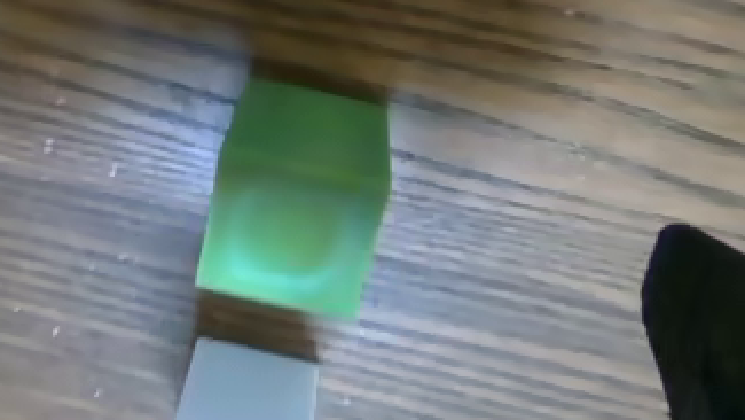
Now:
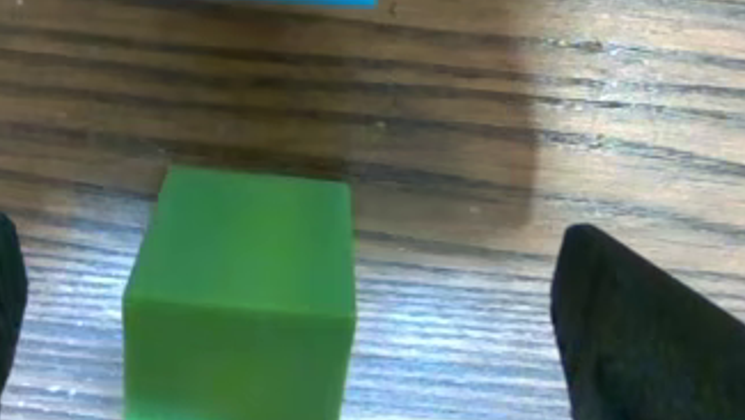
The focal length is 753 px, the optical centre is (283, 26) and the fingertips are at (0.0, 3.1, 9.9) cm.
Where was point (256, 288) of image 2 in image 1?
[319, 165]
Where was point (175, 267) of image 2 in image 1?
[259, 140]
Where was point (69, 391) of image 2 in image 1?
[135, 260]
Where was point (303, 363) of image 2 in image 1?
[347, 222]
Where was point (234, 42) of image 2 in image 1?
out of view
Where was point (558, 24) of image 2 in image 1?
out of view
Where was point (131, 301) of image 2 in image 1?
[227, 162]
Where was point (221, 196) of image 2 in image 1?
[292, 103]
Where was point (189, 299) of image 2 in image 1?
[270, 163]
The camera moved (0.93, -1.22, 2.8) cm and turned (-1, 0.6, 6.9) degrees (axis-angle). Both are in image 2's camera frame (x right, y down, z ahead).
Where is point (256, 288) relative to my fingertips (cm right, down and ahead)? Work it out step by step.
In image 1: (319, 165)
Lens distortion: small
Corrected for the turn = (319, 165) rotated by (1, -0.6, -6.9) degrees = (327, 147)
Parallax in y = 147 − 288 = -141 px
Pixels from centre = 147 − 26 = 121 px
Depth = (focal length × move down − pixels from centre × move ahead) ÷ parallax = (753 × (-1.22) − 121 × 2.8) ÷ (-141) = (-918.66 − 338.8) ÷ (-141) = -1257.46 ÷ (-141) = 8.9 cm
Right of the camera = (x − centre x) × depth ÷ focal length = (256 − 283) × 8.9 ÷ 753 = -0.3 cm
Down from the camera = (y − centre y) × depth ÷ focal length = (288 − 26) × 8.9 ÷ 753 = 3.1 cm
From the fingertips = (right, down, depth) − fingertips = (-0.3, 3.1, 8.9) − (0.0, 3.1, 9.9) = (-0.3, 0.0, -1.0) cm
Is that point where the fingertips would close? yes
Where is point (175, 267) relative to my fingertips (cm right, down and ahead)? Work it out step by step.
In image 1: (259, 140)
Lens distortion: small
Corrected for the turn = (259, 140) rotated by (1, -0.6, -6.9) degrees = (264, 129)
Parallax in y = 129 − 267 = -138 px
Pixels from centre = 129 − 26 = 103 px
Depth = (focal length × move down − pixels from centre × move ahead) ÷ parallax = (753 × (-1.22) − 103 × 2.8) ÷ (-138) = (-918.66 − 288.4) ÷ (-138) = -1207.06 ÷ (-138) = 8.7 cm
Right of the camera = (x − centre x) × depth ÷ focal length = (175 − 283) × 8.7 ÷ 753 = -1.2 cm
Down from the camera = (y − centre y) × depth ÷ focal length = (267 − 26) × 8.7 ÷ 753 = 2.8 cm
From the fingertips = (right, down, depth) − fingertips = (-1.2, 2.8, 8.7) − (0.0, 3.1, 9.9) = (-1.2, -0.3, -1.2) cm
Is that point where the fingertips would close? yes
